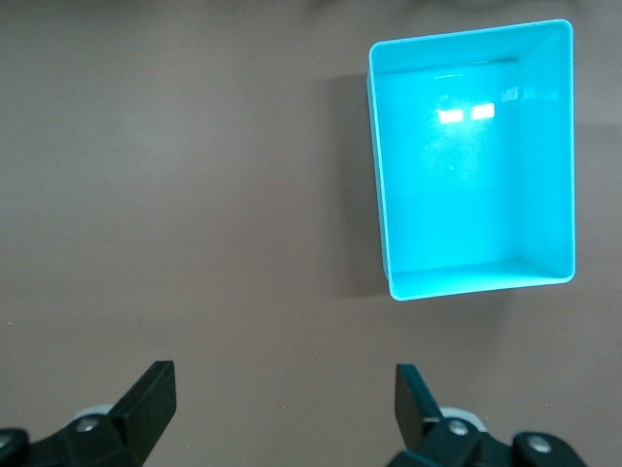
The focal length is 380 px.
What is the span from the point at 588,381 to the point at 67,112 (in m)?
0.92

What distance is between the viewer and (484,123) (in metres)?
0.55

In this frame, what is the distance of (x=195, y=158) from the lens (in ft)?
1.86

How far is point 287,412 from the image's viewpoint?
62.7 cm

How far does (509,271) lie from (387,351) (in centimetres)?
22.3

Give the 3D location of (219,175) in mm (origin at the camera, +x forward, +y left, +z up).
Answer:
(569, 143, 90)

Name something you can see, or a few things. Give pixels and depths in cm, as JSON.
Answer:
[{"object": "turquoise bin", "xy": [472, 161], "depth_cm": 55.9}]

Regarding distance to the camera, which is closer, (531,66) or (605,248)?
(531,66)

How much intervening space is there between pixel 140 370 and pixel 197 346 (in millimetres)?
107

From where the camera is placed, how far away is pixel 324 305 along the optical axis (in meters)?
0.60

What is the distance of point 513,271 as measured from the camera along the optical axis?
1.739 ft

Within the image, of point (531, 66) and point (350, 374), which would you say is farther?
point (350, 374)

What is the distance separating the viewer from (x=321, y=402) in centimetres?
62.3

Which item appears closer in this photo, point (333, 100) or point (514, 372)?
point (333, 100)

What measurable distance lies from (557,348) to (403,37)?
1.777 feet

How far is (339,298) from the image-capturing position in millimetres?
595

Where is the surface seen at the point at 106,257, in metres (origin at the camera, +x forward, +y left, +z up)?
(0.591, 0.327, -0.035)

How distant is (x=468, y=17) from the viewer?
1.743 feet
